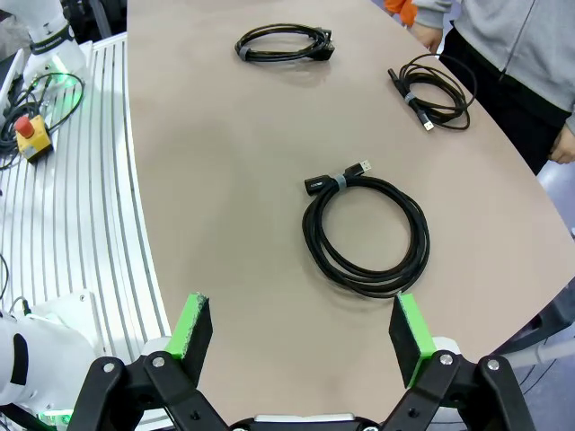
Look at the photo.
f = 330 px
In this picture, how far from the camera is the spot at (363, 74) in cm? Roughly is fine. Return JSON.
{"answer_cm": 52}
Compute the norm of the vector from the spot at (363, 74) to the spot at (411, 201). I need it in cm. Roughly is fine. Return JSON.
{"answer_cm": 26}
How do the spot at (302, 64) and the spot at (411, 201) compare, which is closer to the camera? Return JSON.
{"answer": "spot at (411, 201)"}
